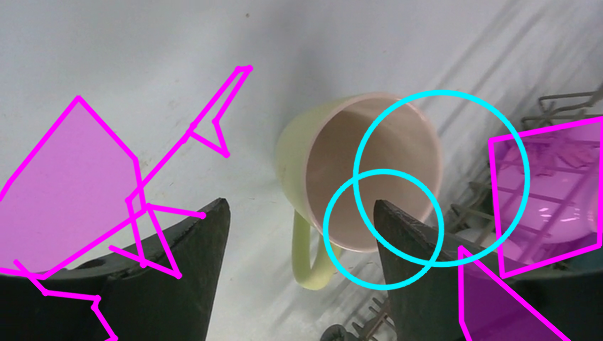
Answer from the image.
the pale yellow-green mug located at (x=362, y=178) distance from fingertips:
7.6 centimetres
